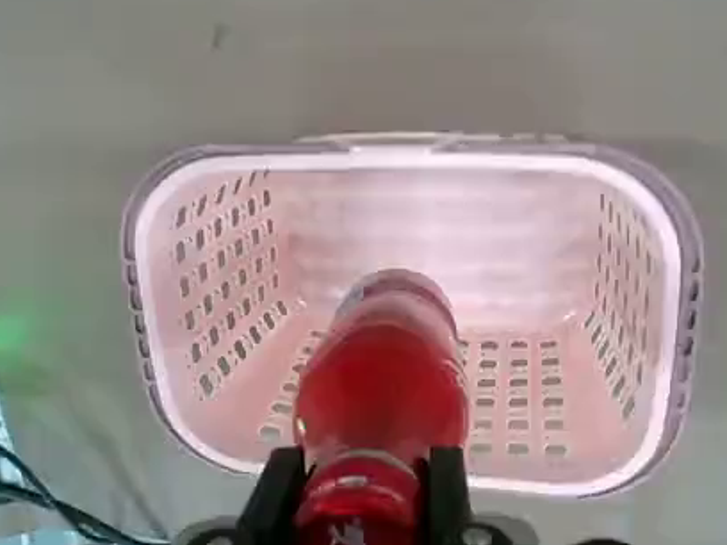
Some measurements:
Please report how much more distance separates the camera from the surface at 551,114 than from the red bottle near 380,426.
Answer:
31.3 cm
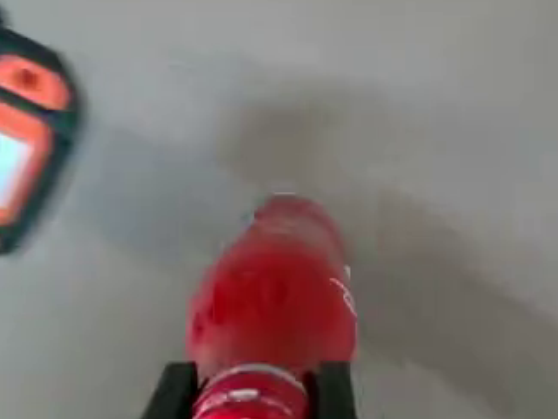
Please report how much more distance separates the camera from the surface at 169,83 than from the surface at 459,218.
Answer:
10.9 cm
